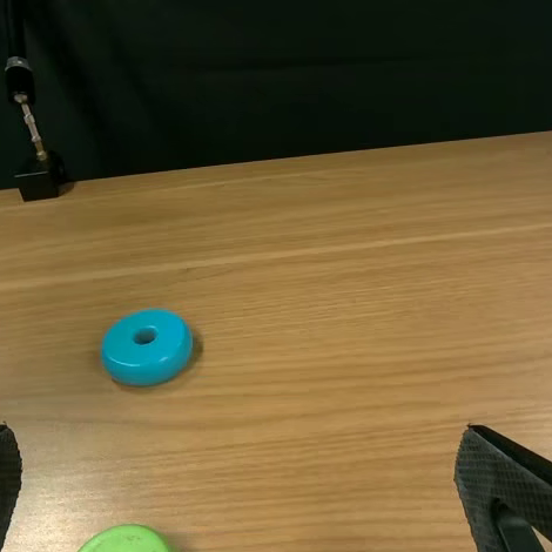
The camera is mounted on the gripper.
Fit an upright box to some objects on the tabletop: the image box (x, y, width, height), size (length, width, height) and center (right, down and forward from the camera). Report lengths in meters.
- light blue ring: [101, 309, 92, 77], [0.059, 0.056, 0.020], [-0.087, 0.052, 0.308] m

